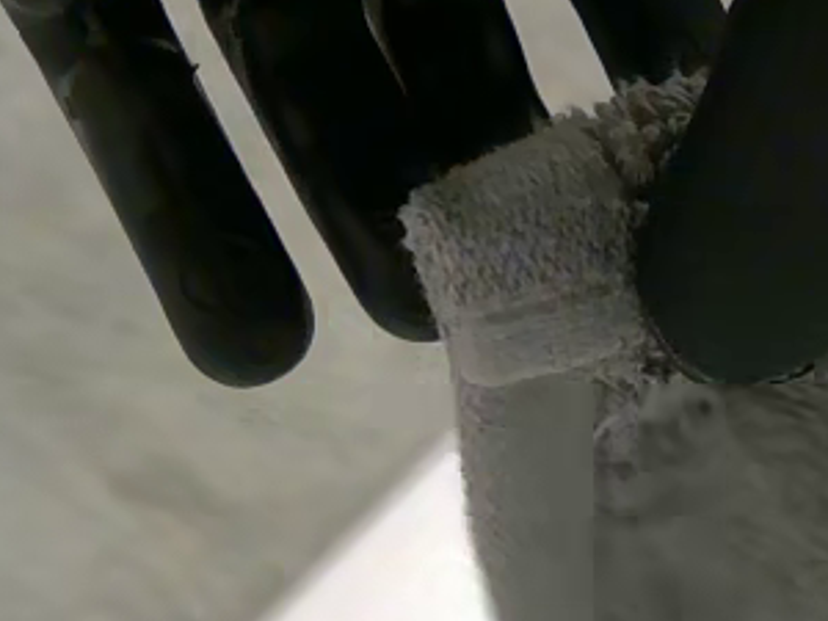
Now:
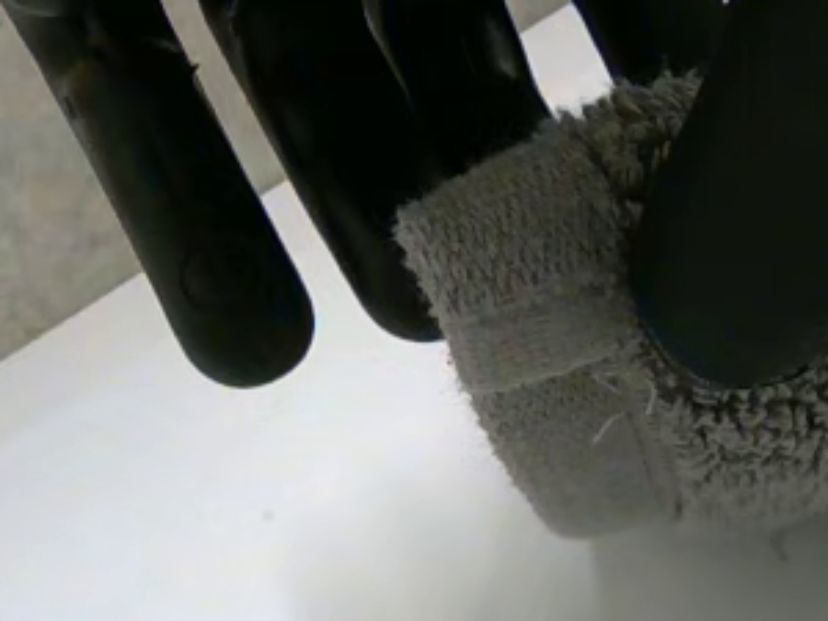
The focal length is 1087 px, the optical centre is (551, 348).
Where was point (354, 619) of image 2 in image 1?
out of view
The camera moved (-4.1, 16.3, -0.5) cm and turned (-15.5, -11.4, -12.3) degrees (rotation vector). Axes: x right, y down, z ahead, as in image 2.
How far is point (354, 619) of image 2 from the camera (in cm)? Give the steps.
Match in image 1: out of view, so can't triangulate
Depth ≈ 24.3 cm
